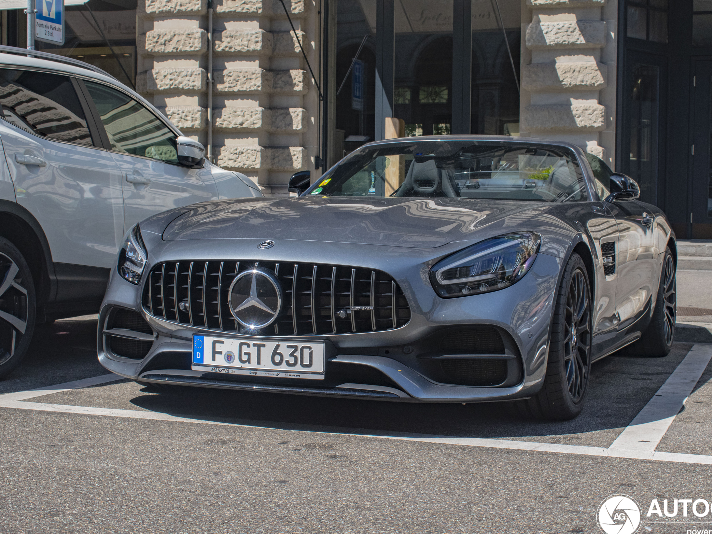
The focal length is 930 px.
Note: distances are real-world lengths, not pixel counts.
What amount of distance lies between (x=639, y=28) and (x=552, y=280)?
9712mm

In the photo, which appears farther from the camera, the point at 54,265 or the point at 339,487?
the point at 54,265

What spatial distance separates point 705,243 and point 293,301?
9.13 m

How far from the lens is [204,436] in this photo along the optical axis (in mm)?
3556

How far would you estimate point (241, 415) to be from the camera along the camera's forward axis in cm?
393

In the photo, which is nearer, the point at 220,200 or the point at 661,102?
the point at 220,200

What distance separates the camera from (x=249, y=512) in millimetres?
2666

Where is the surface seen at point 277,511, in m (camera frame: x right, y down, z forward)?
(-0.23, 0.70, 2.68)

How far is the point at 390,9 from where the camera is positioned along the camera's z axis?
12450 millimetres

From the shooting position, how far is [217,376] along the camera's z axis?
11.9 ft

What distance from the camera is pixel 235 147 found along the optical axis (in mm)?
12570

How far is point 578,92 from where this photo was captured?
11104mm

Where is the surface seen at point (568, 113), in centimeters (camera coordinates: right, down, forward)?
(255, -184, 1108)

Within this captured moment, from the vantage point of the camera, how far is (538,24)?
1119 cm

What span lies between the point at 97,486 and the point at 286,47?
10225mm

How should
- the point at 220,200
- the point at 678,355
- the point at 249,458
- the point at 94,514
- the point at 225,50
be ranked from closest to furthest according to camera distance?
the point at 94,514, the point at 249,458, the point at 220,200, the point at 678,355, the point at 225,50

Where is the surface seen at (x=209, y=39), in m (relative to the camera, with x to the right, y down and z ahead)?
(-1.98, -3.06, 12.56)

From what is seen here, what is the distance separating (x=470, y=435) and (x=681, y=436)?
0.83 metres

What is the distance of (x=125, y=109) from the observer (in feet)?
19.2

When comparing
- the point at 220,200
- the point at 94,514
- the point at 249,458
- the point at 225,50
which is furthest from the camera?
the point at 225,50

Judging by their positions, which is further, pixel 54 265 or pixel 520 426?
pixel 54 265

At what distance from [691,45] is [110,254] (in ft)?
32.7

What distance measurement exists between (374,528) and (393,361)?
0.98 m
